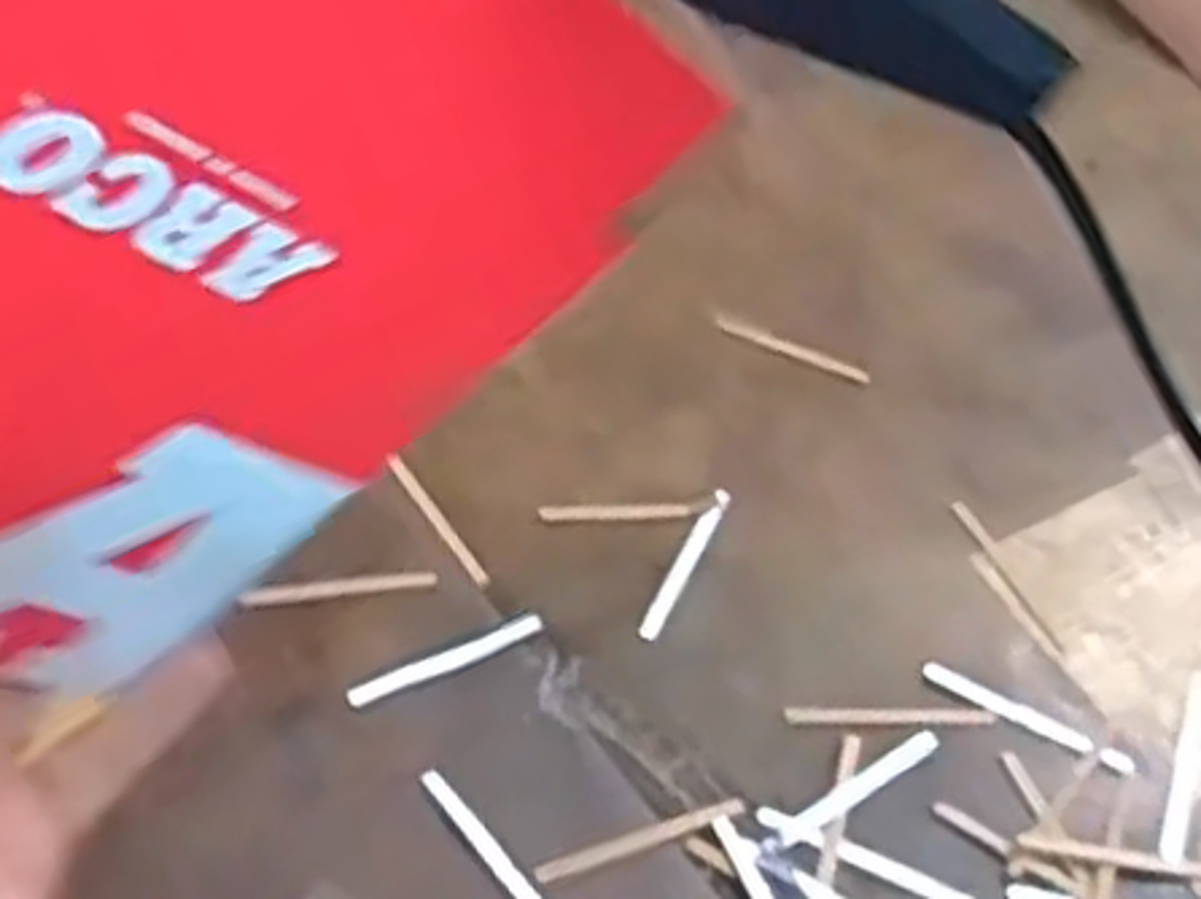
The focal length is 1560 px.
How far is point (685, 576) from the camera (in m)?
0.777
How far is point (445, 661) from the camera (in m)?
0.747
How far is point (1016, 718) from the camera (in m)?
0.712
